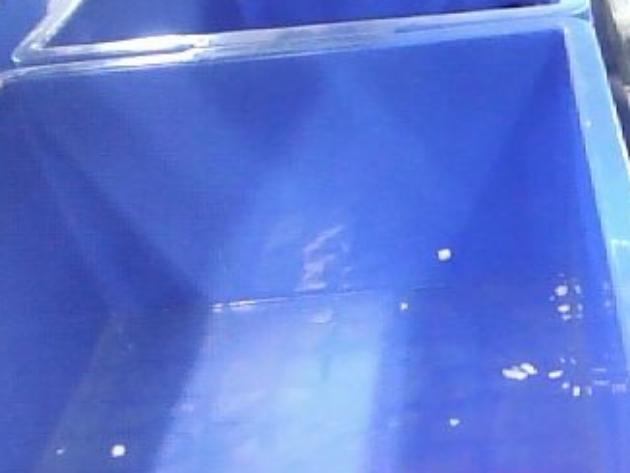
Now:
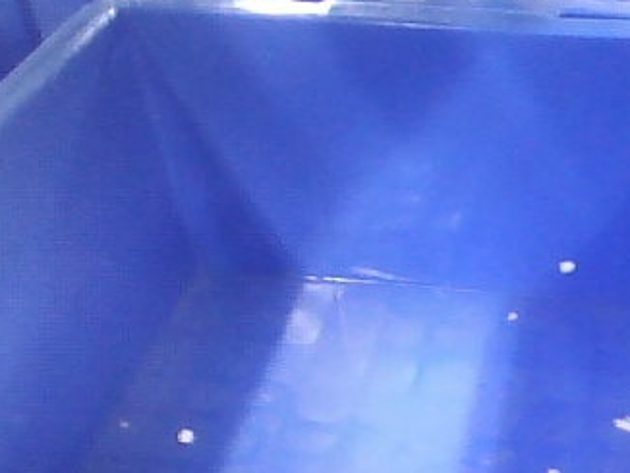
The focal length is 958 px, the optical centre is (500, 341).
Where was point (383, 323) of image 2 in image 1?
[288, 330]
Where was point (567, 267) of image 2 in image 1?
[444, 255]
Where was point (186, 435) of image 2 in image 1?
[118, 450]
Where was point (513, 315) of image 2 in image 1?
[404, 305]
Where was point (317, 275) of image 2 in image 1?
[223, 301]
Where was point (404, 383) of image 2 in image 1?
[313, 375]
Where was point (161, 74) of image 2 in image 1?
[50, 136]
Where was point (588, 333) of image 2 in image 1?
[472, 308]
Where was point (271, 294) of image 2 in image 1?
[182, 324]
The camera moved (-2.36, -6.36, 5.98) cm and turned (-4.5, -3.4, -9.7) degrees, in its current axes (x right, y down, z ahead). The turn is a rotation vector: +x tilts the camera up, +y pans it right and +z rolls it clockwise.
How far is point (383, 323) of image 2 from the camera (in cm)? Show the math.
Match in image 1: (288, 330)
Lens distortion: small
Without the rotation = (288, 330) rotated by (4.5, 3.4, 9.7) degrees = (357, 225)
Parallax in y = 225 - 323 = -98 px
Pixels from centre = 225 - 341 = -116 px
Depth = (focal length * move down - pixels from centre * move ahead) / parallax = (958 * (-6.36) - (-116) * 5.98) / (-98) = (-6092.88 - (-693.68)) / (-98) = -5399.2 / (-98) = 55.1 cm
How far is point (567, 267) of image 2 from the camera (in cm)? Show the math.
Match in image 1: (444, 255)
Lens distortion: small
Without the rotation = (444, 255) rotated by (4.5, 3.4, 9.7) degrees = (522, 175)
Parallax in y = 175 - 267 = -92 px
Pixels from centre = 175 - 341 = -166 px
Depth = (focal length * move down - pixels from centre * move ahead) / parallax = (958 * (-6.36) - (-166) * 5.98) / (-92) = (-6092.88 - (-992.68)) / (-92) = -5100.2 / (-92) = 55.4 cm
